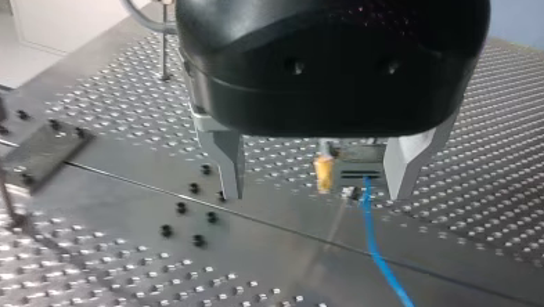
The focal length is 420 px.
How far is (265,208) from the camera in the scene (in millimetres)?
419

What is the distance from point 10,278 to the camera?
0.320 metres

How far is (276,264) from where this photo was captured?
1.206 ft

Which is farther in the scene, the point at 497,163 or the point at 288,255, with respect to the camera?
the point at 497,163

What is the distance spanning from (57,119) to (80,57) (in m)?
0.147

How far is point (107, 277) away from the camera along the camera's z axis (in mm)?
334

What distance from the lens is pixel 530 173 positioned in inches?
21.37

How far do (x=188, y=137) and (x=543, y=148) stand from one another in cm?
49.9

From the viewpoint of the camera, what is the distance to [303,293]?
0.349m

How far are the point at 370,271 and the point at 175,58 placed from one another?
418mm

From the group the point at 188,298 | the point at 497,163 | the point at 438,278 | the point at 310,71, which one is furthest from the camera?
the point at 497,163

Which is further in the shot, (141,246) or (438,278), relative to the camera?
(438,278)

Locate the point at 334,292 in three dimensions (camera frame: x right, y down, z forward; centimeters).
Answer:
(5.3, 11.8, 35.5)

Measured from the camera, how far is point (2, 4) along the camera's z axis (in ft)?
6.795

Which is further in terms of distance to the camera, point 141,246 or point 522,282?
point 522,282

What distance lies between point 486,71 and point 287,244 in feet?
1.968

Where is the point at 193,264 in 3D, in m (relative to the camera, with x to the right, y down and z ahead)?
(-0.066, 0.094, 0.355)

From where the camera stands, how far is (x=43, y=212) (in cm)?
37.3

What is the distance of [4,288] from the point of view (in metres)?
0.314

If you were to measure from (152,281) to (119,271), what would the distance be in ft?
0.092

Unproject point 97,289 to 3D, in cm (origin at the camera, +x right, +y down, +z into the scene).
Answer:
(-13.3, 10.4, 32.4)

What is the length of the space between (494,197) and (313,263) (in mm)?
259

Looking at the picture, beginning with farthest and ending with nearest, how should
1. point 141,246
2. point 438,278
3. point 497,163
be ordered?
point 497,163 > point 438,278 > point 141,246
